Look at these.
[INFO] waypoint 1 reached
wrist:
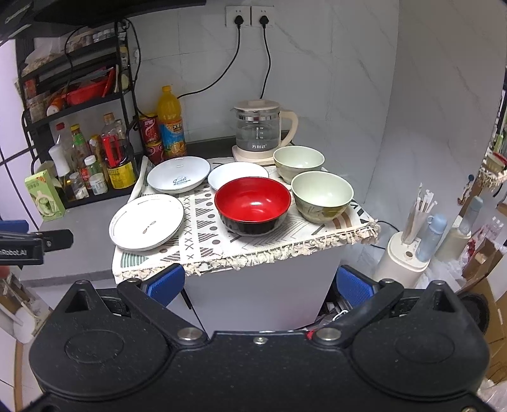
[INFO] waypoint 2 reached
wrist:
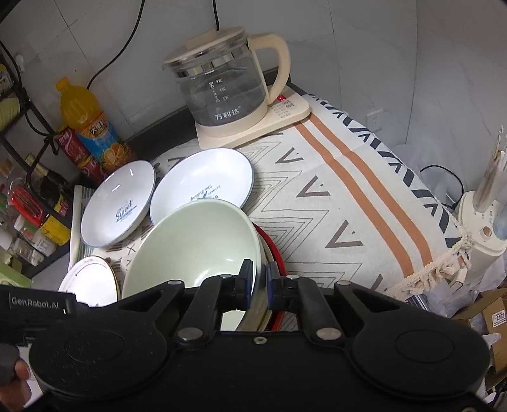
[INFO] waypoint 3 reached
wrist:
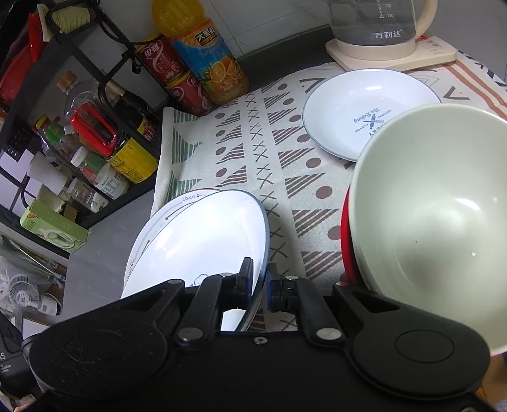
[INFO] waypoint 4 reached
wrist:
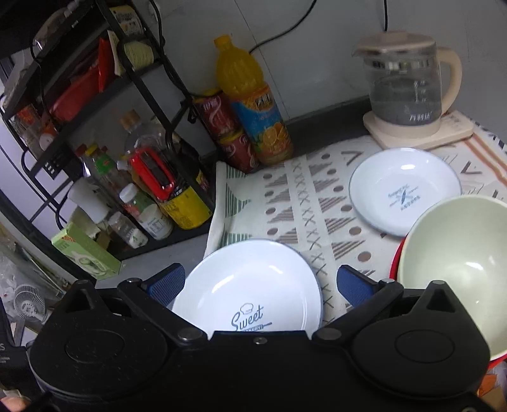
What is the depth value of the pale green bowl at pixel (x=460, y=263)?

roughly 18.9 centimeters

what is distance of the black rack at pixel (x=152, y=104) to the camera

roughly 30.7 centimeters

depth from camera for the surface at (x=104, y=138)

roughly 48.9 centimeters

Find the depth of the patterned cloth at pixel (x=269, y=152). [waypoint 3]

roughly 31.1 centimeters

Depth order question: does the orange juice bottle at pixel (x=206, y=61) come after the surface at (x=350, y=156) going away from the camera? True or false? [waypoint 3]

true

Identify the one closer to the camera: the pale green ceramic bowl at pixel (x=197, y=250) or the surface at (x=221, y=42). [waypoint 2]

the pale green ceramic bowl at pixel (x=197, y=250)

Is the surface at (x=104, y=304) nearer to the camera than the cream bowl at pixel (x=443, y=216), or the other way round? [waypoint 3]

the cream bowl at pixel (x=443, y=216)

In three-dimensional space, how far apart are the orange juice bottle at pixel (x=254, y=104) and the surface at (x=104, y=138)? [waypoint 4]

roughly 39.3 centimeters

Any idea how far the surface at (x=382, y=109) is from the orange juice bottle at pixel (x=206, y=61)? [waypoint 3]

roughly 29.0 centimeters

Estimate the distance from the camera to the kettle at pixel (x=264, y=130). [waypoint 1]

roughly 72.1 centimeters

